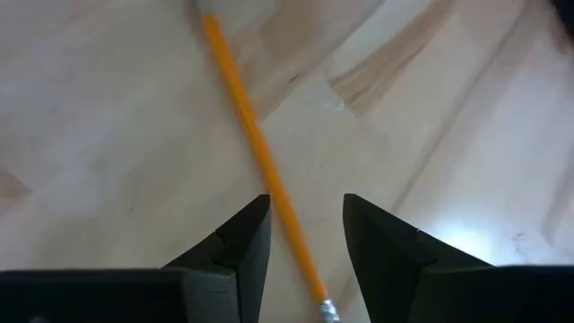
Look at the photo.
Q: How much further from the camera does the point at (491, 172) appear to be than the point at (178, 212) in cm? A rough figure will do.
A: ~10 cm.
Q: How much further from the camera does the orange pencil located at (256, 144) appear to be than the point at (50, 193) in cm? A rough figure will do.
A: ~4 cm.
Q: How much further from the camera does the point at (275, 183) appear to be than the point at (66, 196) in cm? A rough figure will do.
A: ~4 cm.
